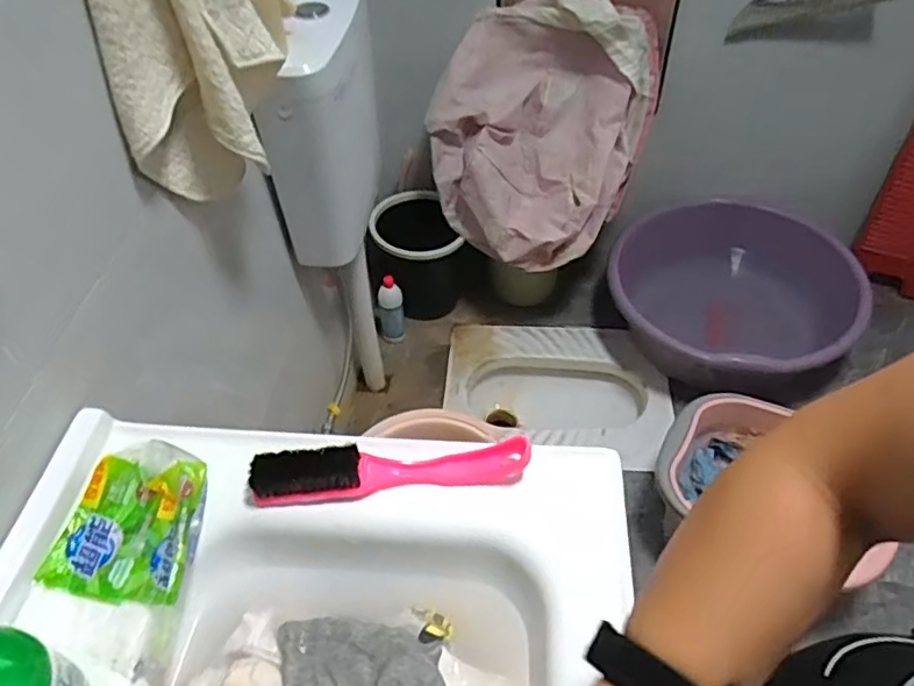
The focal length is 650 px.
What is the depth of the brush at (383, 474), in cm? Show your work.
Edges: (247, 483), (531, 455)
True span parallel to the image plane ≈ 23.4 cm
Span in pixels = √((531 − 247)² + (483 − 455)²) = 285 px
Depth = focal length × true span / span in pixels = 650 × 23.4 / 285 = 53.4 cm
